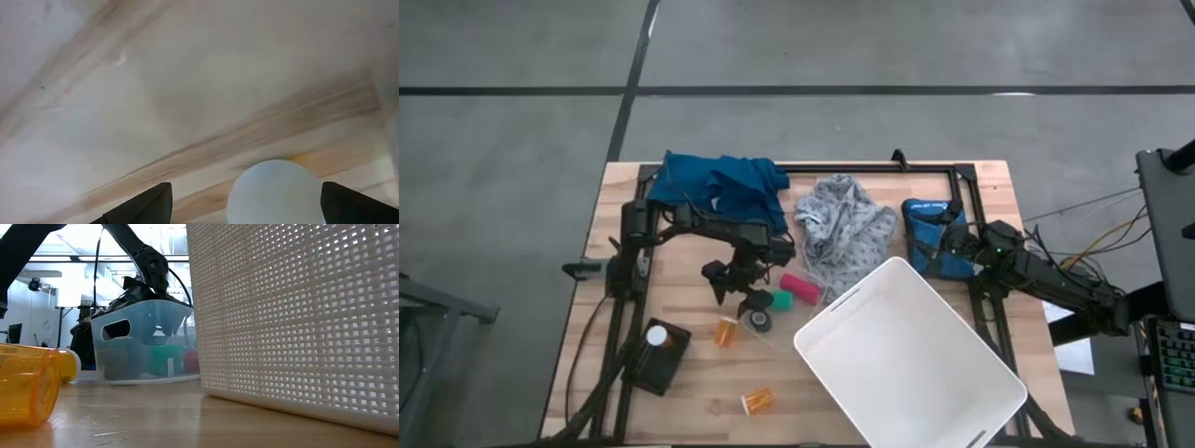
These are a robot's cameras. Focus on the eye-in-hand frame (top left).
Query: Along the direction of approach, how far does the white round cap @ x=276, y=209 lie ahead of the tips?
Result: 8 mm
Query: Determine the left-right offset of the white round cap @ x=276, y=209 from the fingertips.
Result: right by 13 mm
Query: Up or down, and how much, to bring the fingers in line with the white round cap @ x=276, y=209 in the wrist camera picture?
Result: down by 13 mm
